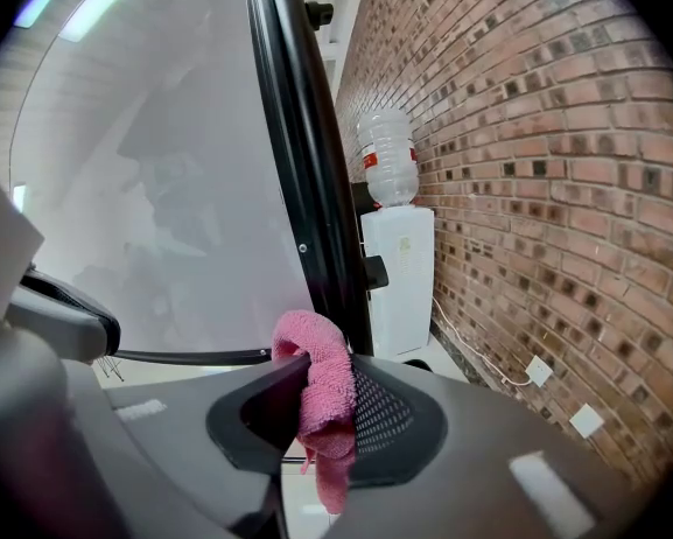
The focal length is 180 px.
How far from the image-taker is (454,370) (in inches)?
33.30

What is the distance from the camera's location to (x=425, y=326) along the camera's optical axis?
104.8cm

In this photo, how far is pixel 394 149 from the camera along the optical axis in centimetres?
85.5

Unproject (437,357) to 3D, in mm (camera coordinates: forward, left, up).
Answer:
(965, -641, -553)

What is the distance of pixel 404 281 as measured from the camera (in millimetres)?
970

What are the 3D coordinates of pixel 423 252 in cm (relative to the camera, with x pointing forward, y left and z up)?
(94.1, -49.2, 9.6)

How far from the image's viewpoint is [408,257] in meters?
0.940

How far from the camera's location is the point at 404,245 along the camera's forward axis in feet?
3.024

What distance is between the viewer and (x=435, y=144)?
724 millimetres

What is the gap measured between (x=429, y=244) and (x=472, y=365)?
70.5cm

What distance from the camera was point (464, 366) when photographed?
800mm

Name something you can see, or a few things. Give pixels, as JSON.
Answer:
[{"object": "red brick wall", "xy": [524, 151]}, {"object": "pink terry cloth", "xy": [324, 385]}]
